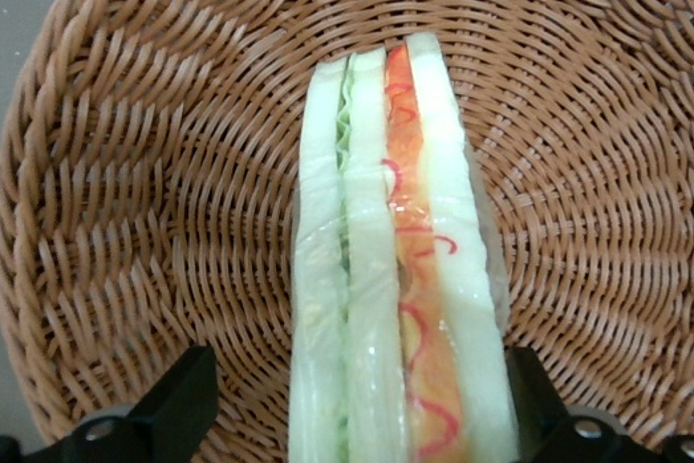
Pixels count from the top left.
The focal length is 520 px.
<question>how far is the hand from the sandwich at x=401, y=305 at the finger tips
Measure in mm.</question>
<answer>52 millimetres</answer>
